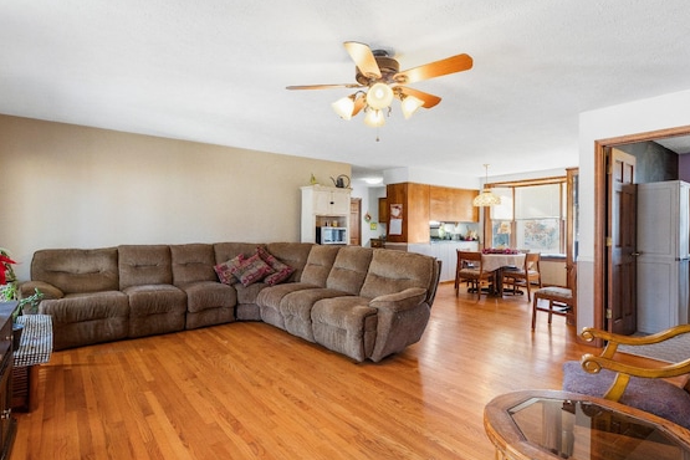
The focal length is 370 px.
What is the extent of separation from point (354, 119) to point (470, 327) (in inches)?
109

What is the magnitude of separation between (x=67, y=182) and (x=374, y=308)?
3868 mm

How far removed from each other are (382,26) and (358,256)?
2470 mm

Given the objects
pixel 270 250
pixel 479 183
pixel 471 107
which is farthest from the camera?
pixel 479 183

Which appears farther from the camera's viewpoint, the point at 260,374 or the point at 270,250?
the point at 270,250

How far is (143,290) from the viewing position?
13.1 feet

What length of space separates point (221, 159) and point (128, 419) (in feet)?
12.9

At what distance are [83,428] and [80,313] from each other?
1.71 metres

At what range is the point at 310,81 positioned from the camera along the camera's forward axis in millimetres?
3064

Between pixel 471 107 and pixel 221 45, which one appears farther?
pixel 471 107

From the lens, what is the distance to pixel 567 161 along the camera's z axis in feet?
21.9

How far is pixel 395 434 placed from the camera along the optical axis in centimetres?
212

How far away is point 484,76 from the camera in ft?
9.79

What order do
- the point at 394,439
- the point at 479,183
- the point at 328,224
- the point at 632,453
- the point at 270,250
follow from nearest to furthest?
the point at 632,453
the point at 394,439
the point at 270,250
the point at 328,224
the point at 479,183

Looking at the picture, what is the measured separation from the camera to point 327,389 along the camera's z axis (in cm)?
269

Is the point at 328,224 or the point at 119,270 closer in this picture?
the point at 119,270

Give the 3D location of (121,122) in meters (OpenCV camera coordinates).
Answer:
(-2.59, -1.25, 4.24)

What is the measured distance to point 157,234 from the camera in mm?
4901

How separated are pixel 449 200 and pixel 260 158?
432cm

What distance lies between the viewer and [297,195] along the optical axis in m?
6.26

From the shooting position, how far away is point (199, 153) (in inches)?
207

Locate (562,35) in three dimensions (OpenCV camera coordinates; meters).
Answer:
(1.36, -1.22, 2.37)

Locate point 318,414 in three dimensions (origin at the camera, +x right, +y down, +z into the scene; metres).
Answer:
(-0.17, 1.16, 2.34)
